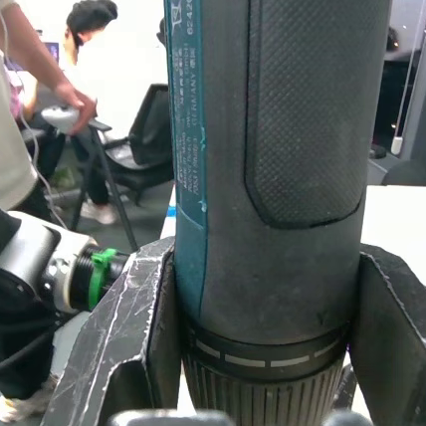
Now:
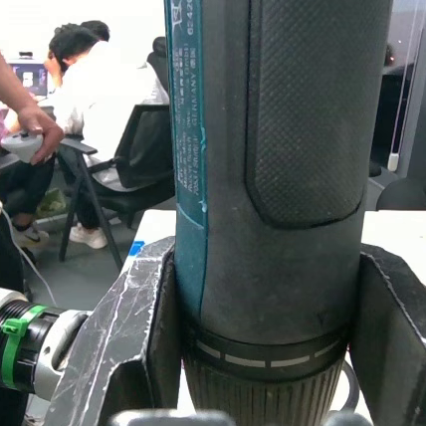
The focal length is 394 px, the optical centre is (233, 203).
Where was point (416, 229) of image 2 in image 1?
[420, 202]
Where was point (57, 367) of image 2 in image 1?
hidden
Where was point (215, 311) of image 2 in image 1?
on the gripper
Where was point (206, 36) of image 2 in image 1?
on the gripper
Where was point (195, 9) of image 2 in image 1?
on the gripper
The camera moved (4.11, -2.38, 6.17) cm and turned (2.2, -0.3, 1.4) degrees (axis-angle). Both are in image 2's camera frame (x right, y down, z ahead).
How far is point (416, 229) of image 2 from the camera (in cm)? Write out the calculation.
Same point in image 1: (420, 202)
Lens distortion: small
Without the rotation = (420, 202) rotated by (-2.2, 0.3, -1.4) degrees = (423, 213)
Disparity in y = 213 - 229 = -16 px
Pixels from centre = 213 - 203 = 10 px
Depth = (focal length × move down - pixels from centre × move ahead) / disparity = (394 × (-2.38) - 10 × 6.17) / (-16) = (-937.72 - 61.7) / (-16) = -999.42 / (-16) = 62.5 cm
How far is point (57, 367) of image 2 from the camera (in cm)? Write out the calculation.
Same point in image 1: hidden, so can't triangulate
Depth ≈ 23.4 cm
